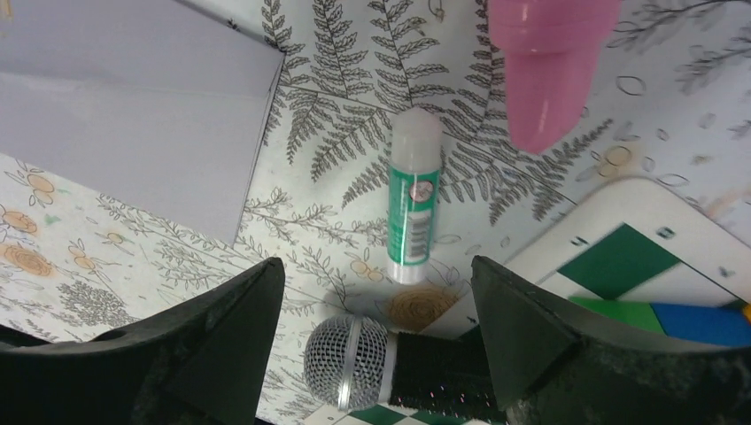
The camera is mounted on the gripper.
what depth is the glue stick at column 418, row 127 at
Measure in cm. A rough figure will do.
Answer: 14 centimeters
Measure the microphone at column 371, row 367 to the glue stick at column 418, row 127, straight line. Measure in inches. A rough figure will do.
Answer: 5 inches
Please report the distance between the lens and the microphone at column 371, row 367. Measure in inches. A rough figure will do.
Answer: 7 inches
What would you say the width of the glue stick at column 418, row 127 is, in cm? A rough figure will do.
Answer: 2 centimeters
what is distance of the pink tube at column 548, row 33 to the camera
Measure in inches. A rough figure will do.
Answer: 4 inches
